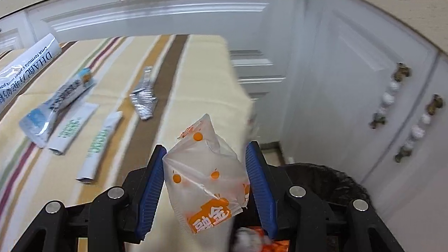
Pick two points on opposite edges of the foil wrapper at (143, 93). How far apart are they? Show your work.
Real size ≈ 2.9 cm
Endpoints: (129, 95), (152, 92)
Apparent size = √((152 − 129)² + (95 − 92)²) = 23 px
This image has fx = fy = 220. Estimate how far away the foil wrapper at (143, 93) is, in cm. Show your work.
Depth = focal length × real size / apparent size = 220 × 2.9 / 23 = 27.7 cm
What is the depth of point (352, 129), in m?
0.366
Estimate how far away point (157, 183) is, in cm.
9.5
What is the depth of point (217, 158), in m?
0.110
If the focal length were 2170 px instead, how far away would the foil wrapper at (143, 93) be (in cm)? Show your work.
Depth = focal length × real size / apparent size = 2170 × 2.9 / 23 = 273.6 cm
